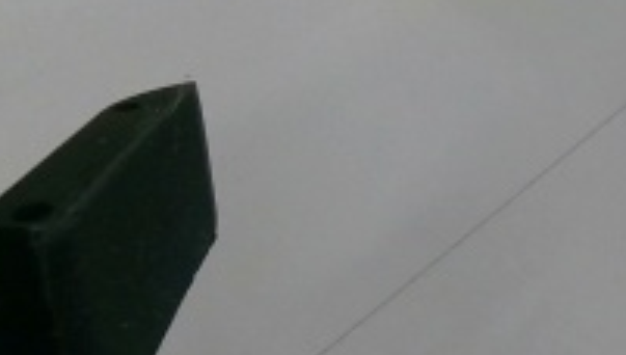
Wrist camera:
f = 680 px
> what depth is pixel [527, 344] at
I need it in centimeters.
20.3 centimeters
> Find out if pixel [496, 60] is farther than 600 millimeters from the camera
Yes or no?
no
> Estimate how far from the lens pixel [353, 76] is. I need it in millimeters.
267 millimeters
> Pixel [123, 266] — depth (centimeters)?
8.3 centimeters
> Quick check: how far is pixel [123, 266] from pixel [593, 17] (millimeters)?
255 millimeters
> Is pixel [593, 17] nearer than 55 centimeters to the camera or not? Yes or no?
yes
